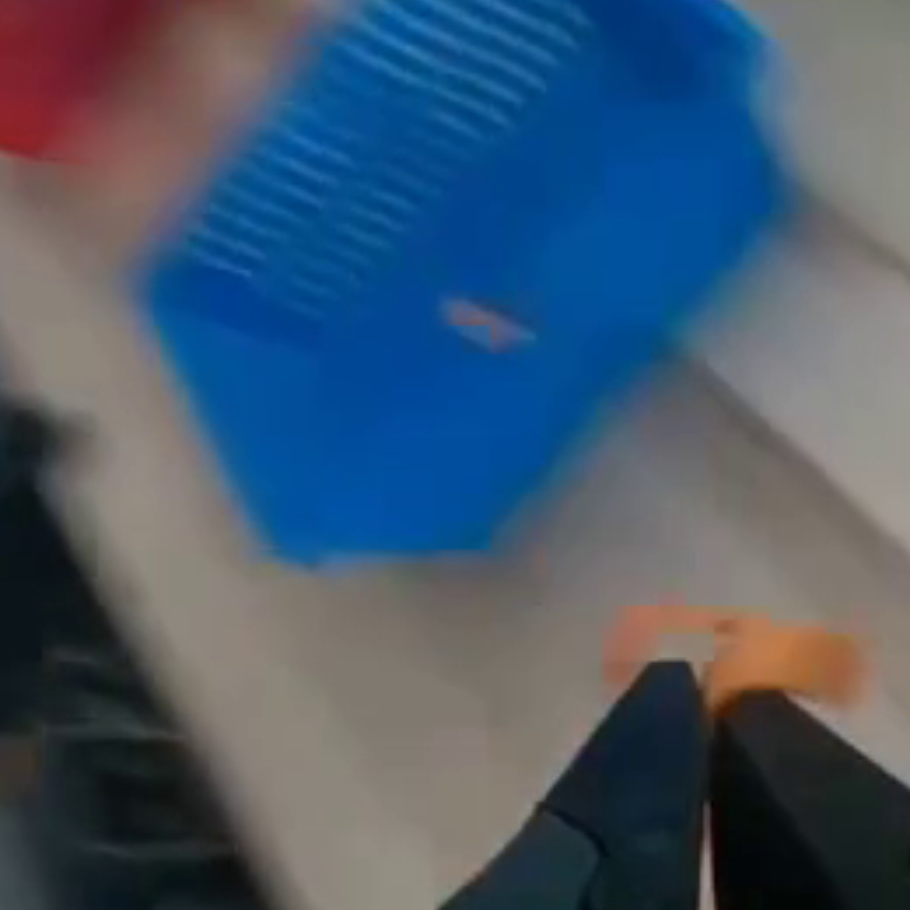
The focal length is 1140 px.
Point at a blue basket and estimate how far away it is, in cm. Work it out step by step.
Pixel: (488, 204)
Endpoints: (289, 81), (623, 390)
Apparent size = sqrt((623 - 289)**2 + (390 - 81)**2) = 455 px
True size ~ 11.8 cm
Depth = focal length * true size / apparent size = 1140 * 11.8 / 455 = 29.6 cm
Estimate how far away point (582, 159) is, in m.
0.314
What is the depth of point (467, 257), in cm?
32.7
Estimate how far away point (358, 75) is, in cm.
29.4
